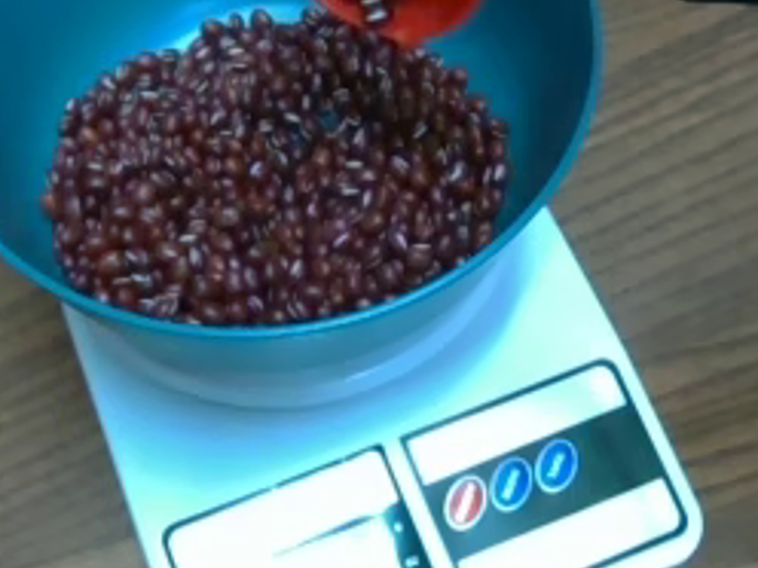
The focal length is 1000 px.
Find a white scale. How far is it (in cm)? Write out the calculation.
Pixel: (395, 520)
Edge pixels: (138, 534), (627, 358)
Span in the image = √((627 - 138)² + (534 - 358)²) = 520 px
Actual span ≈ 15.2 cm
Depth = focal length · actual span / span in the image = 1000 · 15.2 / 520 = 29.2 cm
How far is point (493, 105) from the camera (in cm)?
29.5
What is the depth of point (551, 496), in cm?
28.6
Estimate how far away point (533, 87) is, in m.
0.278
